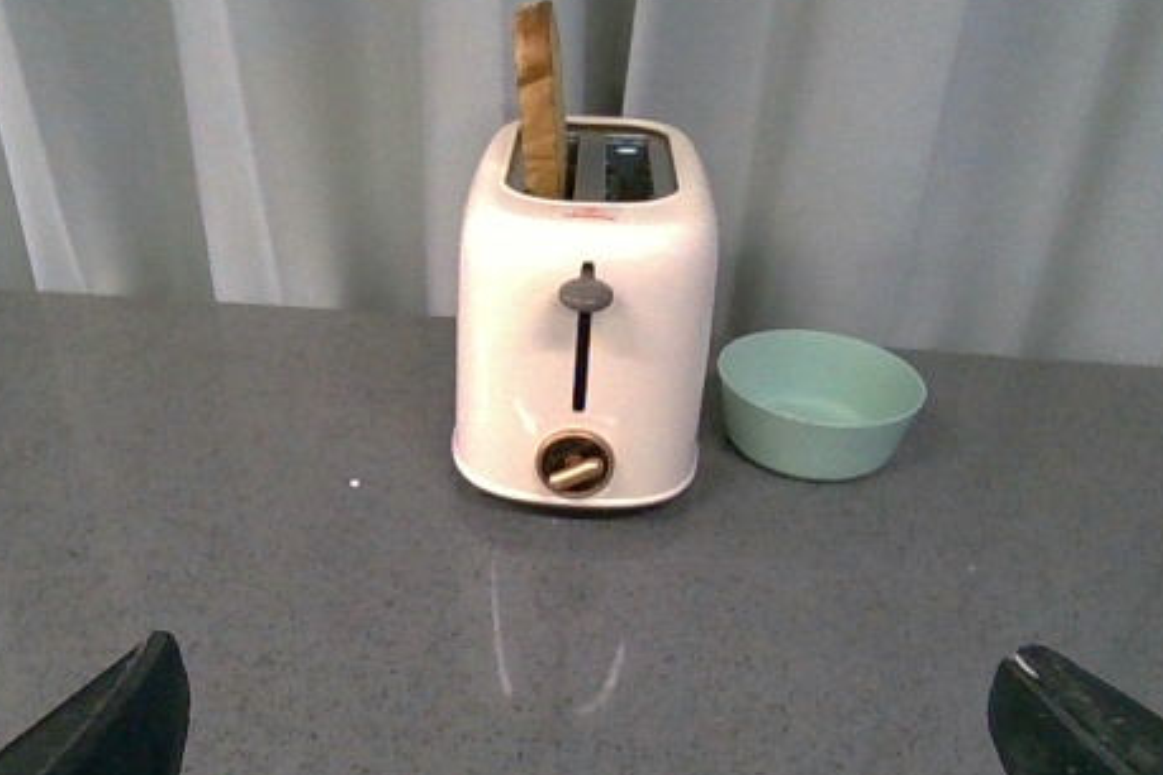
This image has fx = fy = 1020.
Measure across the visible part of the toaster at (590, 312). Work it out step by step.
True size ≈ 12.2 cm
Edges: (459, 306), (710, 318)
Size in the image = sqrt((710 - 459)^2 + (318 - 306)^2) = 251 px
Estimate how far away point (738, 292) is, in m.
0.750
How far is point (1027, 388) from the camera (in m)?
0.695
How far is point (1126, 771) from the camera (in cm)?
8.1
